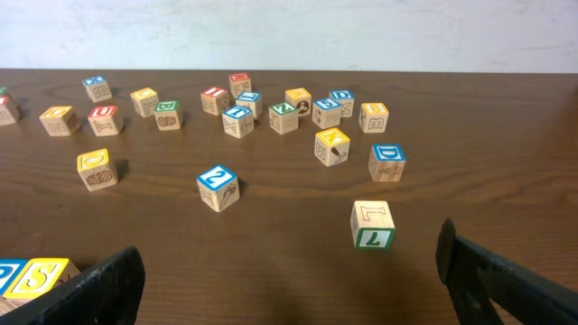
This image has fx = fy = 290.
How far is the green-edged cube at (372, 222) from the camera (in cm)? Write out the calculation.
True span ≈ 4.2 cm
Endpoints: (372, 200), (372, 248)
Span in pixels = 248 − 200 = 48 px
Depth = focal length × true span ÷ span in pixels = 290 × 4.2 ÷ 48 = 25.4 cm
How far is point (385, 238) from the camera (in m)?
0.249
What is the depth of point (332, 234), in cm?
27.2
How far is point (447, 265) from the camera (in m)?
0.091
